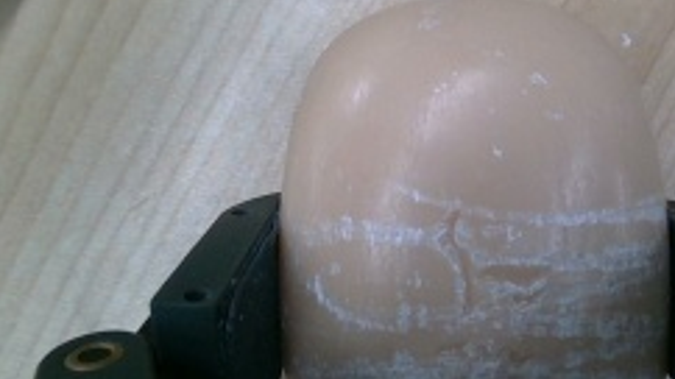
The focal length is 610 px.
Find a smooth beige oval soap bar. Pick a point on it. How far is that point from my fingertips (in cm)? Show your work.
Where the fingertips would meet: pixel (459, 271), depth ≈ 11.4 cm
Smooth beige oval soap bar: pixel (475, 210), depth ≈ 6.7 cm
Ahead = object depth - fingertip depth = 6.7 - 11.4 = -4.7 cm
Right of the fingertips ≈ -0.2 cm
Down from the fingertips ≈ -1.0 cm
Total distance = √(ahead² + right² + down²) = √((-4.7)² + (-0.2)² + (-1.0)²) = 4.8 cm
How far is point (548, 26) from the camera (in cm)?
7.5
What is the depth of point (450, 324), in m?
0.07
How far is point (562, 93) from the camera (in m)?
0.07
